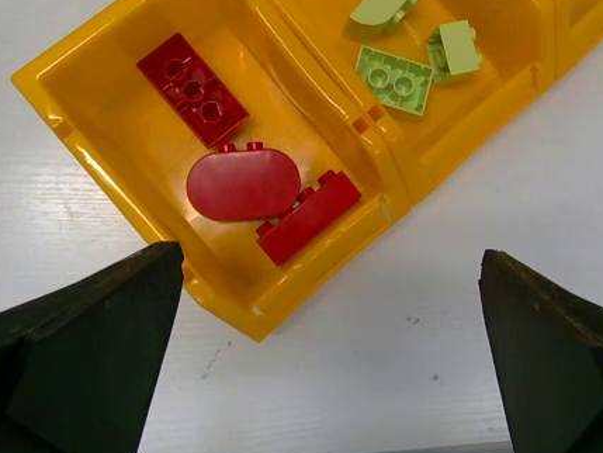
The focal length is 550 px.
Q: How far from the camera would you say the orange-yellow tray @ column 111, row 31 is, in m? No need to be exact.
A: Roughly 0.27 m
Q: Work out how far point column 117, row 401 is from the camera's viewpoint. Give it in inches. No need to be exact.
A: Roughly 5 in
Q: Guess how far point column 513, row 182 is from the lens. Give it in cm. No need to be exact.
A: Roughly 36 cm
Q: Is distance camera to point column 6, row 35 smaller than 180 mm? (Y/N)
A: N
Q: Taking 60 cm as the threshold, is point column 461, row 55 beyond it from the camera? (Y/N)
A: N
